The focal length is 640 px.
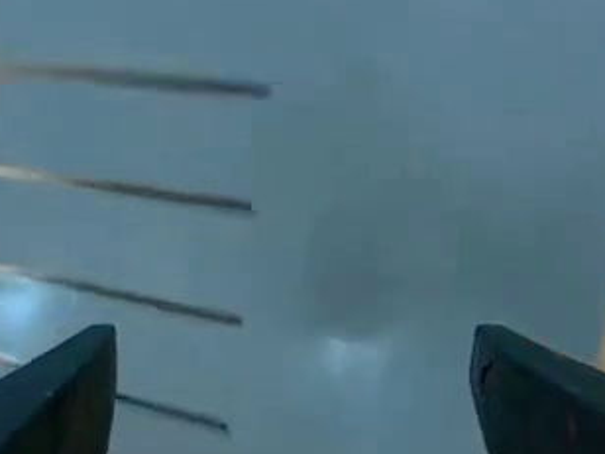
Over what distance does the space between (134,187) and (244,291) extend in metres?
0.046

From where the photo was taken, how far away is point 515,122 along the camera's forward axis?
0.160 m

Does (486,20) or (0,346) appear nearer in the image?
(486,20)

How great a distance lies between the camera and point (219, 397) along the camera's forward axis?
0.182 meters

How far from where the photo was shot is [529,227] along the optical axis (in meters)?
0.160

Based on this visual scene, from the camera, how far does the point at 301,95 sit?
173mm

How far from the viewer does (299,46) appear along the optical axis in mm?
173

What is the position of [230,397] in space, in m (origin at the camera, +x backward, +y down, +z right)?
(-0.181, 0.049, -0.021)

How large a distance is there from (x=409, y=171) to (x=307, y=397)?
6.7 centimetres

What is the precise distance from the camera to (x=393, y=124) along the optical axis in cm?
16.8

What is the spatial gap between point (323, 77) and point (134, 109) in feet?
0.187

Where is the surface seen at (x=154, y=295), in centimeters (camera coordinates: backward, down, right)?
(-18.7, 2.0, -4.5)

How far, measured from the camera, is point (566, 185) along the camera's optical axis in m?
0.158

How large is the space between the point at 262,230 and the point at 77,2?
0.294 ft

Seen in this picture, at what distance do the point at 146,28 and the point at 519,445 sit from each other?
0.487 ft

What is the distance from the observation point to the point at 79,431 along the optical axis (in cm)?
8.3

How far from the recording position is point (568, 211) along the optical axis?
0.158 metres

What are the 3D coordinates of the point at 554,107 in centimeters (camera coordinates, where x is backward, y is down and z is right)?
(-15.8, -2.9, 6.0)

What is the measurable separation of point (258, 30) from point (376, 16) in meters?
0.032
